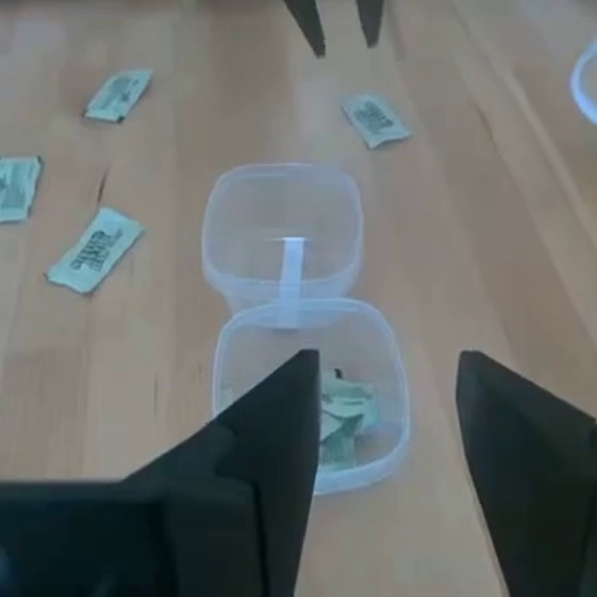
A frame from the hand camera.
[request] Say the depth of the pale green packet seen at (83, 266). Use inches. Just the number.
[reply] 13.3
